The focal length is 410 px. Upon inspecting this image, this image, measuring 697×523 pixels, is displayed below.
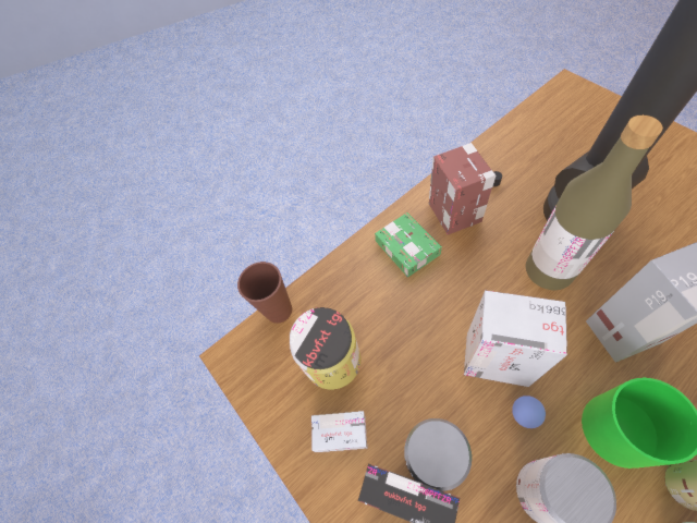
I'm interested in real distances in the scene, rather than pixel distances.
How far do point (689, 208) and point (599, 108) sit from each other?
26.6 cm

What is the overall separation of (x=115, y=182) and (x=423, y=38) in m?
1.937

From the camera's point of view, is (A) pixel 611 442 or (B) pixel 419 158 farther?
(B) pixel 419 158

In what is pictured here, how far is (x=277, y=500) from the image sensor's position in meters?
1.349

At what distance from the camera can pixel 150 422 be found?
1.522 m

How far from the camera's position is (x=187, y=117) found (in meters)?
2.352

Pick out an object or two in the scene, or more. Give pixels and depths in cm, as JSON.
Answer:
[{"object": "ball", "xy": [528, 412], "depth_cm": 53.0}, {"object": "jar", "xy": [326, 348], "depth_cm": 52.1}, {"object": "box", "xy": [339, 432], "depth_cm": 55.4}]

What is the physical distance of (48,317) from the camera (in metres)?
1.795

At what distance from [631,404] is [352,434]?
379 mm

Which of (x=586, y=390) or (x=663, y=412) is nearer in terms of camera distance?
(x=663, y=412)

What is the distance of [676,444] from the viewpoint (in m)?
0.486

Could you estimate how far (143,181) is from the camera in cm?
213.9

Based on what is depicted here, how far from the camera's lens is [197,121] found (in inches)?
91.47

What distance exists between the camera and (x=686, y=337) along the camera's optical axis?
0.591 metres

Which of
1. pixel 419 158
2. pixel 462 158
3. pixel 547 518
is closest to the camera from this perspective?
pixel 547 518

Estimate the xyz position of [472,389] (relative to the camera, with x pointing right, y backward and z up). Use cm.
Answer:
(17.8, -58.9, -18.4)

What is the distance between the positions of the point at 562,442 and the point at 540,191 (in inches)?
16.69

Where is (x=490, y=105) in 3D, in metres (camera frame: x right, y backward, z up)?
(0.739, -2.126, 0.812)
